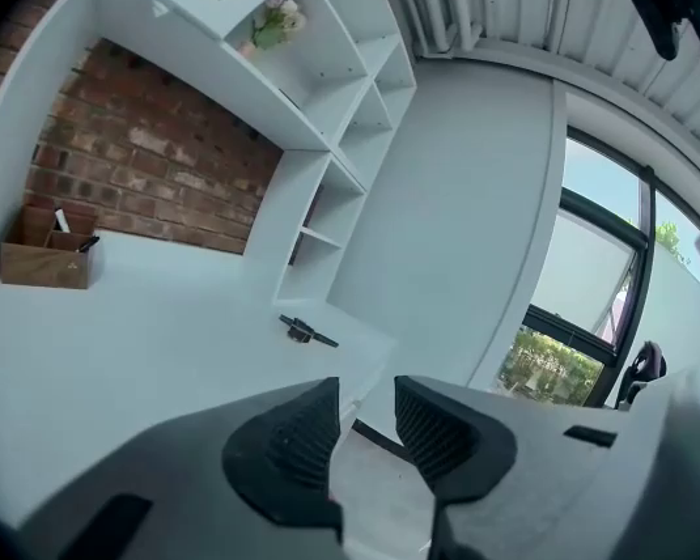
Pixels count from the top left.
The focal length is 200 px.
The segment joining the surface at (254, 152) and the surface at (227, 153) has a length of 0.108 m.
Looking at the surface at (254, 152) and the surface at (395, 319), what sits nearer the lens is the surface at (254, 152).
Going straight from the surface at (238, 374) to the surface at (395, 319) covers 0.861 m.
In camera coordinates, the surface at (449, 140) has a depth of 0.918 m.
